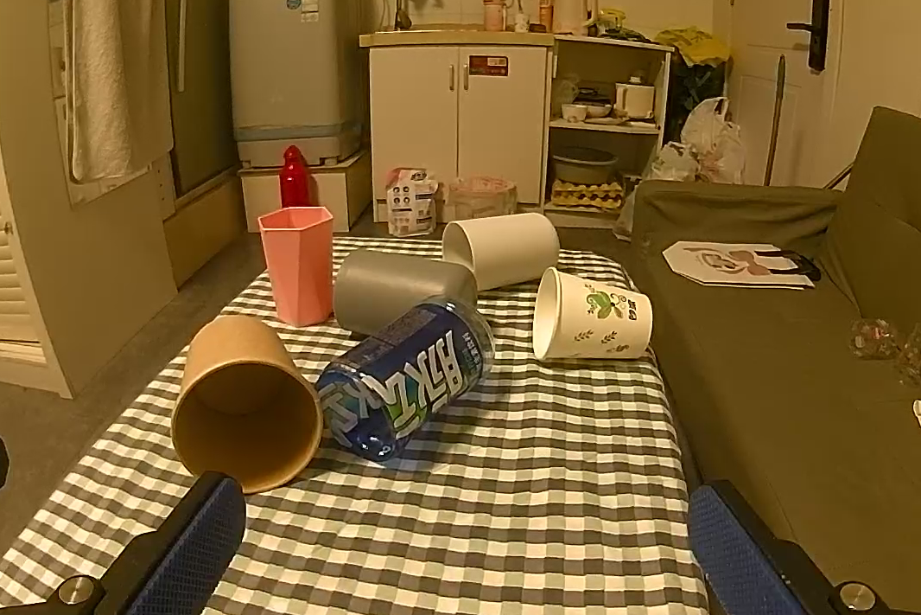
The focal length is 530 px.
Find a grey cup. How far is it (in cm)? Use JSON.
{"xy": [396, 280], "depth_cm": 40.9}
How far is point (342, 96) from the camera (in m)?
1.899
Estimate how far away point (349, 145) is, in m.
2.055
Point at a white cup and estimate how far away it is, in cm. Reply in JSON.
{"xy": [504, 250], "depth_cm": 50.0}
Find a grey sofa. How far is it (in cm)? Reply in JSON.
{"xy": [859, 367], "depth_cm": 74.8}
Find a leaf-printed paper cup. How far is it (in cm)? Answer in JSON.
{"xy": [593, 317], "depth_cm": 38.4}
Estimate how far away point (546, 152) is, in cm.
203.1
